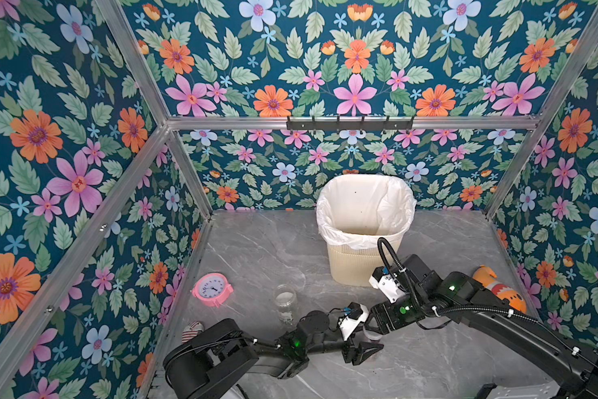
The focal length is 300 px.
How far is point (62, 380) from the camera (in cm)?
61.7
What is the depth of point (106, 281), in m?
0.74
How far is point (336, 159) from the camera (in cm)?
107.5
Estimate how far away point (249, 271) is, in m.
1.05
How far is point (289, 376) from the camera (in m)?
0.67
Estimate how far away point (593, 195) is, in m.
0.78
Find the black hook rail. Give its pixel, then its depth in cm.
(291, 124), 93.0 cm
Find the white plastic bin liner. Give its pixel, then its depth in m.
(363, 211), 0.984 m
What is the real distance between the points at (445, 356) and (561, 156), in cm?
68.8
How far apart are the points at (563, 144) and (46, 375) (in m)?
1.40
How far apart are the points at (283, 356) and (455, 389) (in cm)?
50.7
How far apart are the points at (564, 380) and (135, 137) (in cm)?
109.6
